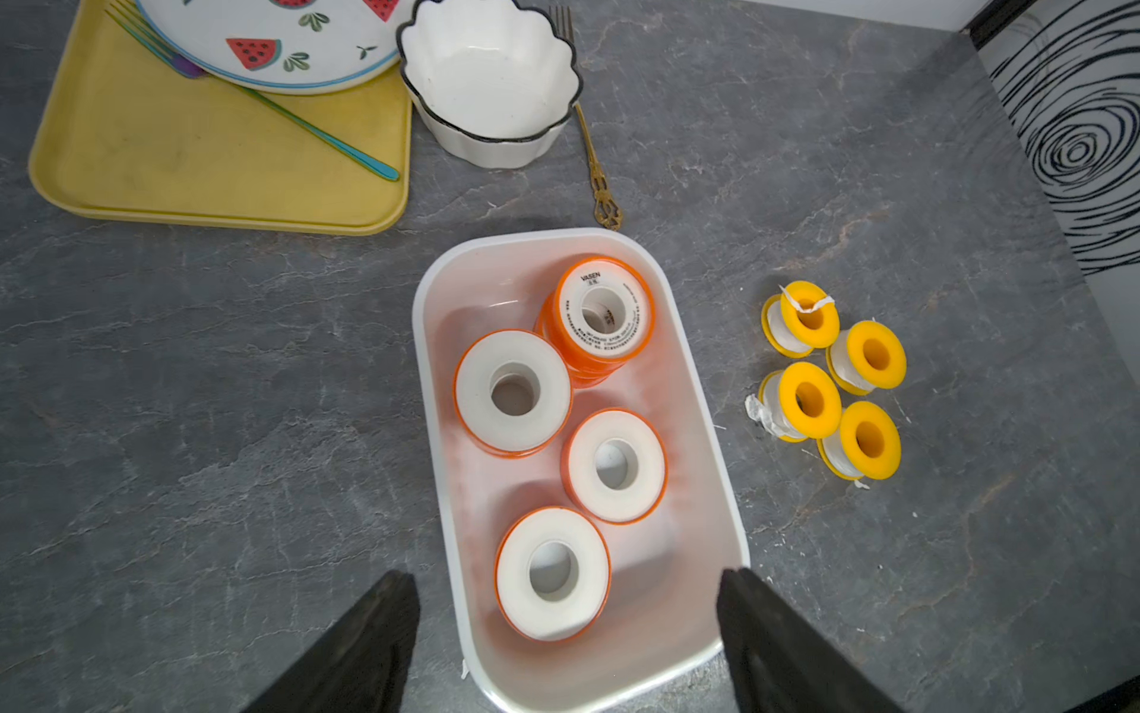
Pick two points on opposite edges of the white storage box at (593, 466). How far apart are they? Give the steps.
Real size ≈ 16.4 cm
Edges: (436, 490), (719, 448)
Apparent size = √((719 - 436)² + (490 - 448)²) = 286 px
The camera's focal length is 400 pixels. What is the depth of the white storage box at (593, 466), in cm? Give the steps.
Depth = focal length × real size / apparent size = 400 × 16.4 / 286 = 22.9 cm
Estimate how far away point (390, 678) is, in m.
0.082
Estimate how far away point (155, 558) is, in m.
0.224
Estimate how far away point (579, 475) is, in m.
0.260
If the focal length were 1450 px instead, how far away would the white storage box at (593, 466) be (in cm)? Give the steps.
Depth = focal length × real size / apparent size = 1450 × 16.4 / 286 = 83.1 cm
